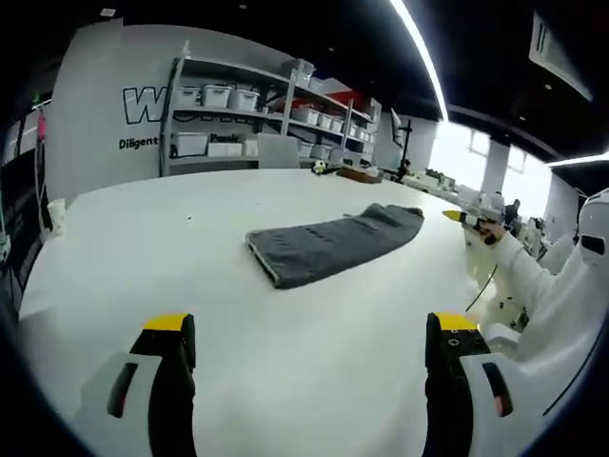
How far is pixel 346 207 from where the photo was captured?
727 millimetres

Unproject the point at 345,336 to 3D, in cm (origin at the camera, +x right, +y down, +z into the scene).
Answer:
(4.6, 13.4, 22.1)

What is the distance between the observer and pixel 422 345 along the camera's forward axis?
20.6cm

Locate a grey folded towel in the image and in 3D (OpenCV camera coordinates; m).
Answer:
[332, 242], at (0.052, 0.031, 0.434)

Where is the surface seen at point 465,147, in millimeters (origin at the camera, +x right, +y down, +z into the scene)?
(4530, -2335, 4136)

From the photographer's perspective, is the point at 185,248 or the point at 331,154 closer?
the point at 185,248

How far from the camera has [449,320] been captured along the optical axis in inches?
3.41

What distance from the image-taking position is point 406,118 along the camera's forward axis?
5.001 m

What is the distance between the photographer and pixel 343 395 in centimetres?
14.6

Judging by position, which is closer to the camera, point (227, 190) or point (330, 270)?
point (330, 270)

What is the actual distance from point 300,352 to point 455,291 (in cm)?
34.0

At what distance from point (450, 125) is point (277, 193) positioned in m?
6.218

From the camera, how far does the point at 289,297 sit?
0.896 ft

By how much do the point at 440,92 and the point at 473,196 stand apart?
3247mm

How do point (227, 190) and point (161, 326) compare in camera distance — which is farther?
point (227, 190)

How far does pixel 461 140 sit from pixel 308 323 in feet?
21.277

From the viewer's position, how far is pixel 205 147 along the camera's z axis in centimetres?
201.7

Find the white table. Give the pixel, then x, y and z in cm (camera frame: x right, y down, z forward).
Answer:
[172, 248], at (-26.0, 3.8, 32.0)

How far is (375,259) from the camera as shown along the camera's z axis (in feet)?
1.338
